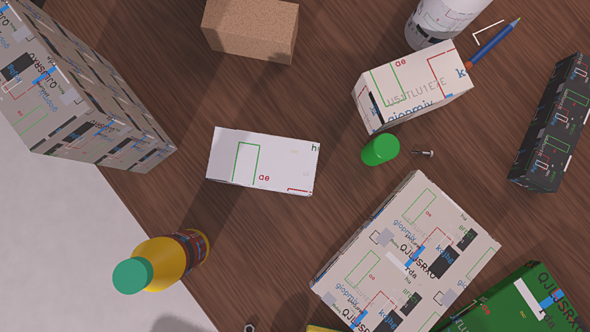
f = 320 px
Question: Calculate the distance from the box at x=410, y=86 to the cylinder at x=380, y=149. I need it in centimetres.
Answer: 8.7 centimeters

Question: Estimate how far the surface at x=488, y=161 lies from the surface at x=373, y=95 in the physical scene. I need it in centimetres.
Answer: 21.1 centimeters

Question: The surface at x=304, y=178 from the surface at x=494, y=244, distance? I need it in centimetres.
Answer: 26.9 centimeters

